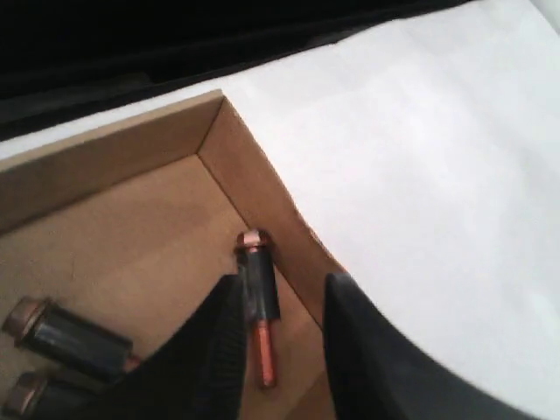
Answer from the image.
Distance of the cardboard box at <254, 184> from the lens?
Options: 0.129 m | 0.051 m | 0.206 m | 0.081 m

0.206 m

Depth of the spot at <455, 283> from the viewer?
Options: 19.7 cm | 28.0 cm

28.0 cm

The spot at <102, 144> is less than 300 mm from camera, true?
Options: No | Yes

Yes

